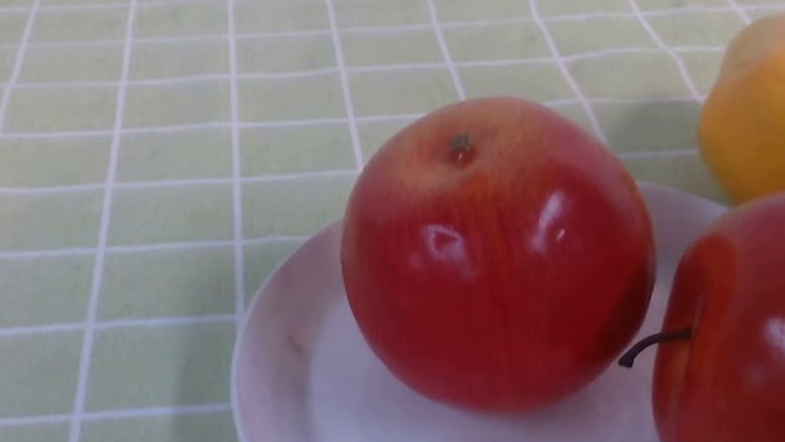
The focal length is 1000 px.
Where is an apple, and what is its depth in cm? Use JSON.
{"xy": [497, 233], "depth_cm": 22.7}
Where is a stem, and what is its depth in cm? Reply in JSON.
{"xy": [644, 343], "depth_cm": 24.8}
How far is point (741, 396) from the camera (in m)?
0.205
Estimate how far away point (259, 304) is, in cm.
29.7
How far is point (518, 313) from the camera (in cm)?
23.0
